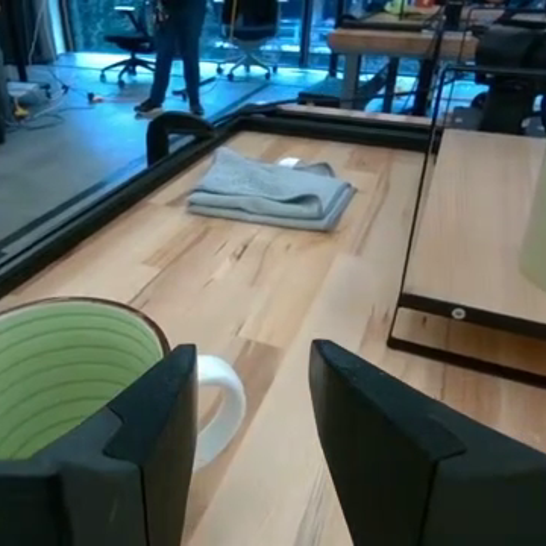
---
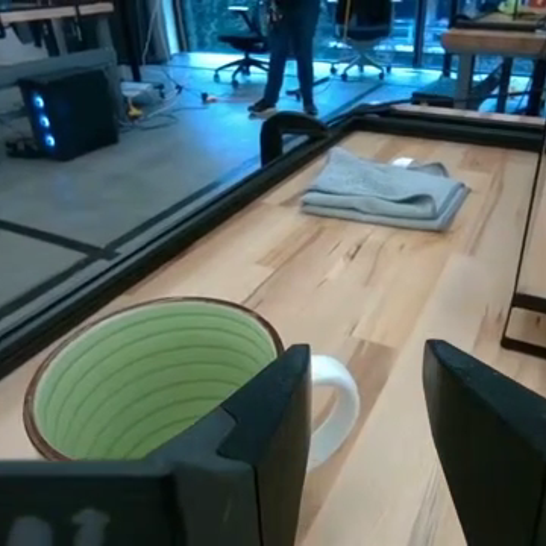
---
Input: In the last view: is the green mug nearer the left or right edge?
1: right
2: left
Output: 2
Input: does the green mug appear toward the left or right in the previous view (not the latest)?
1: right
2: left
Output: 2
